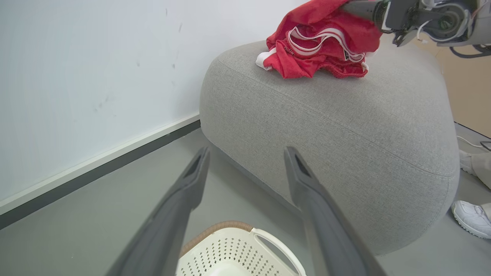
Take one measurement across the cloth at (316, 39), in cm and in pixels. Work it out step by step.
True size ≈ 21.0 cm
Endpoints: (267, 39), (379, 39)
Size in the image = 379 − 267 = 112 px
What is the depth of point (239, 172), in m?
0.593
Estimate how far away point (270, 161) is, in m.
0.410
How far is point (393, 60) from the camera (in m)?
0.500
